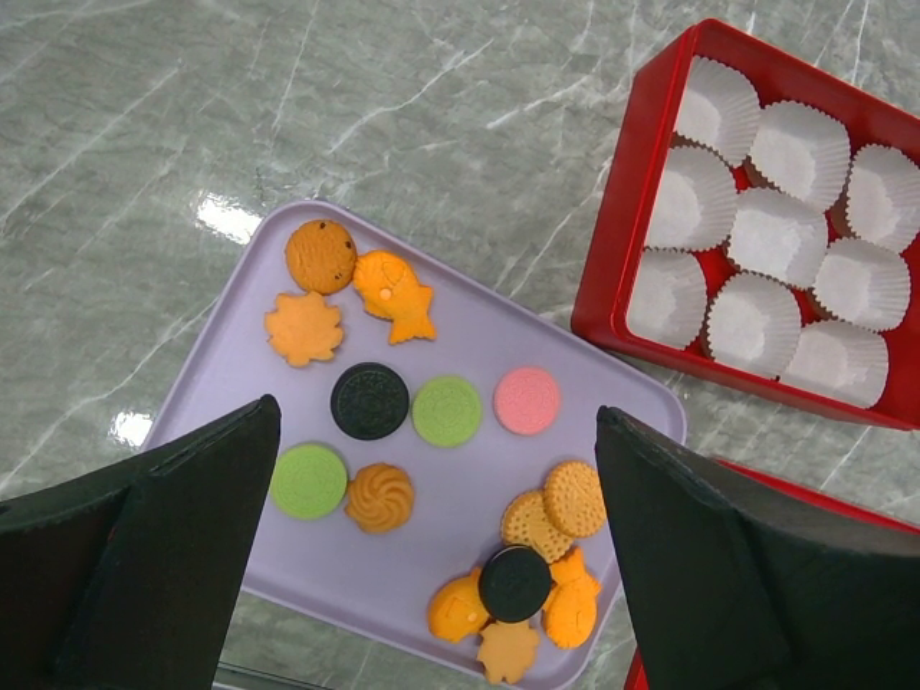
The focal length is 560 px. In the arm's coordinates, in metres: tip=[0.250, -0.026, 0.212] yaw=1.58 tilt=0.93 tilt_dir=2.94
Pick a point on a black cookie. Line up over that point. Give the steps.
Black cookie: pixel (368, 401)
Where the gripper would land: (364, 385)
Gap right in the image ≈ 0.003 m
Gap up in the image ≈ -0.010 m
Image right, in the arm's axes = (cos(yaw), sin(yaw)) = (cos(1.58), sin(1.58)) = (-0.009, 1.000)
Image up, in the arm's axes = (-sin(yaw), cos(yaw)) = (-1.000, -0.009)
Move = gap right × image right + gap up × image up = 0.003 × (-0.009, 1.000) + (-0.010) × (-1.000, -0.009) = (0.010, 0.003) m
New position = tip + move = (0.250, -0.026) + (0.010, 0.003) = (0.260, -0.023) m
Length of the move = √(0.010² + 0.003²) = 0.010 m
Lined up before the move (within 0.02 m)? 0.010 < 0.02, so yes
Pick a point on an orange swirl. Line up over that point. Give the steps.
Orange swirl: pixel (381, 495)
Where the gripper would land: (364, 385)
Gap right in the image ≈ 0.011 m
Gap up in the image ≈ -0.065 m
Image right, in the arm's axes = (cos(yaw), sin(yaw)) = (cos(1.58), sin(1.58)) = (-0.009, 1.000)
Image up, in the arm's axes = (-sin(yaw), cos(yaw)) = (-1.000, -0.009)
Move = gap right × image right + gap up × image up = 0.011 × (-0.009, 1.000) + (-0.065) × (-1.000, -0.009) = (0.065, 0.012) m
New position = tip + move = (0.250, -0.026) + (0.065, 0.012) = (0.315, -0.014) m
Length of the move = √(0.065² + 0.012²) = 0.066 m
Lined up before the move (within 0.02 m)? 0.066 ≥ 0.02, so no
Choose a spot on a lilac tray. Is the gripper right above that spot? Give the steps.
Lilac tray: pixel (362, 582)
Where the gripper would land: (364, 385)
Gap right in the image ≈ 0.003 m
Gap up in the image ≈ -0.122 m
Image right, in the arm's axes = (cos(yaw), sin(yaw)) = (cos(1.58), sin(1.58)) = (-0.009, 1.000)
Image up, in the arm's axes = (-sin(yaw), cos(yaw)) = (-1.000, -0.009)
Move = gap right × image right + gap up × image up = 0.003 × (-0.009, 1.000) + (-0.122) × (-1.000, -0.009) = (0.122, 0.004) m
New position = tip + move = (0.250, -0.026) + (0.122, 0.004) = (0.372, -0.022) m
Length of the move = √(0.122² + 0.004²) = 0.122 m
Lined up (within 0.02 m)? 0.122 ≥ 0.02, so no
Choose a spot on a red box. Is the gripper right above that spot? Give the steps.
Red box: pixel (781, 78)
Where the gripper would land: (364, 385)
Gap right in the image ≈ 0.261 m
Gap up in the image ≈ 0.202 m
Image right, in the arm's axes = (cos(yaw), sin(yaw)) = (cos(1.58), sin(1.58)) = (-0.009, 1.000)
Image up, in the arm's axes = (-sin(yaw), cos(yaw)) = (-1.000, -0.009)
Move = gap right × image right + gap up × image up = 0.261 × (-0.009, 1.000) + 0.202 × (-1.000, -0.009) = (-0.204, 0.259) m
New position = tip + move = (0.250, -0.026) + (-0.204, 0.259) = (0.046, 0.233) m
Length of the move = √((-0.204)² + 0.259²) = 0.330 m
Lined up (within 0.02 m)? 0.330 ≥ 0.02, so no
